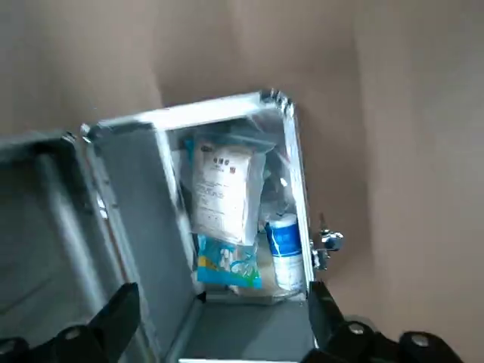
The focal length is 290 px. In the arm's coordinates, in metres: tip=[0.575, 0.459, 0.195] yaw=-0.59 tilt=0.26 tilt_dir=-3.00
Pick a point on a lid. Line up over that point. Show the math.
Lid: pixel (45, 250)
Where the gripper would land: (266, 186)
Gap right in the picture ≈ -0.149 m
Gap up in the picture ≈ -0.012 m
Picture right, in the arm's axes = (cos(yaw), sin(yaw)) = (cos(-0.59), sin(-0.59)) = (0.831, -0.556)
Picture up, in the arm's axes = (-sin(yaw), cos(yaw)) = (0.556, 0.831)
Move = gap right × picture right + gap up × picture up = -0.149 × (0.831, -0.556) + (-0.012) × (0.556, 0.831) = (-0.130, 0.073) m
New position = tip + move = (0.575, 0.459) + (-0.130, 0.073) = (0.445, 0.532) m
Distance to move = √((-0.130)² + 0.073²) = 0.149 m
Lined up to begin with (within 0.02 m)? 0.149 ≥ 0.02, so no
